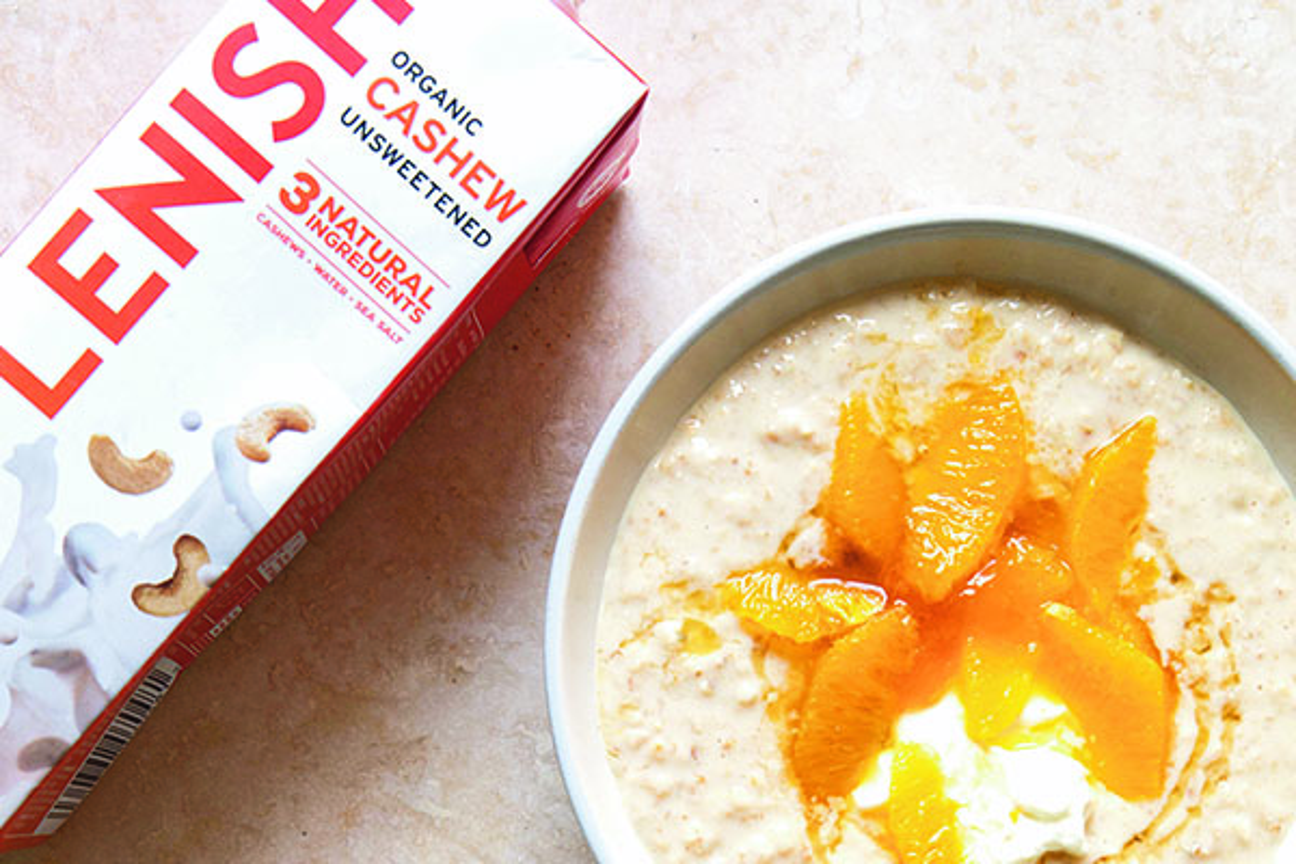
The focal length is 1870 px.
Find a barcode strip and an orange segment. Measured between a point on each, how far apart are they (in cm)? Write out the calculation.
Barcode strip: pixel (111, 741), depth ≈ 37.1 cm
Orange segment: pixel (964, 487), depth ≈ 35.4 cm
Offset in the image plane ≈ 17.4 cm
Depth offset = 37.1 − 35.4 = 1.7 cm
Total distance = √(offset in the image plane² + depth offset²) = √(17.4² + 1.7²) = 17.5 cm
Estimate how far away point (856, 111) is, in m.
0.386
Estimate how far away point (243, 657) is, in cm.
38.6
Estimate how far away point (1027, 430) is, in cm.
35.9
